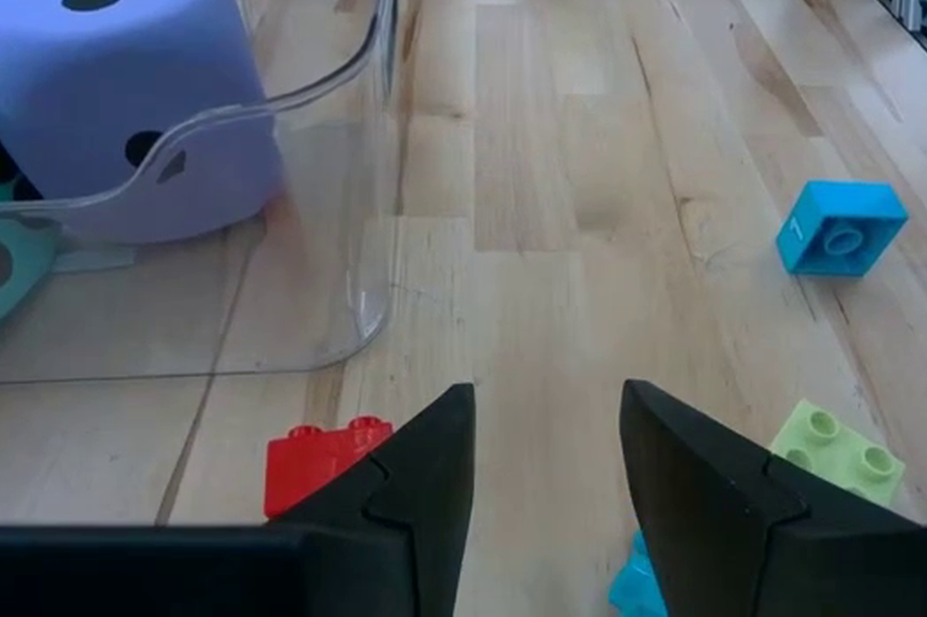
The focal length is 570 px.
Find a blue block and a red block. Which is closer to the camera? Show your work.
Blue block: at (846, 218), depth ≈ 20.6 cm
Red block: at (312, 455), depth ≈ 14.4 cm
Compare the depths: 14.4 < 20.6
Closer to the camera: red block
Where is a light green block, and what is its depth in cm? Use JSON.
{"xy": [816, 442], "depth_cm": 16.1}
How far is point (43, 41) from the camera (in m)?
0.166
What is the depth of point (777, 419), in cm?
18.8
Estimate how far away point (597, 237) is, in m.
0.238
